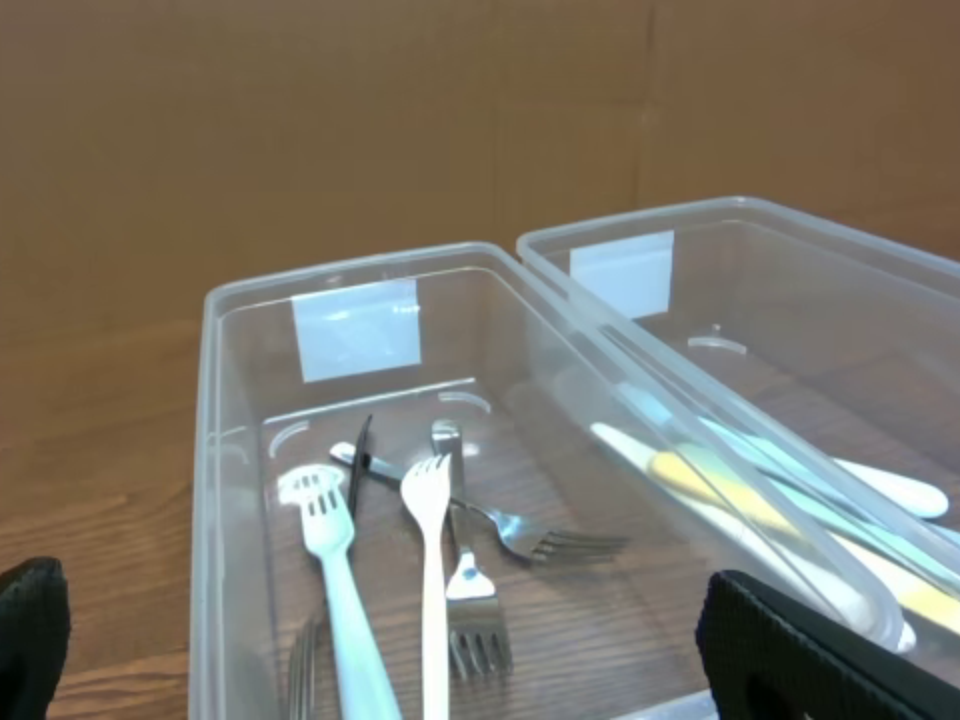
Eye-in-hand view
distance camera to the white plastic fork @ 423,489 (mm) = 354
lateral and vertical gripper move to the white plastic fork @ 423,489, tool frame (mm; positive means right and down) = (19, 145)
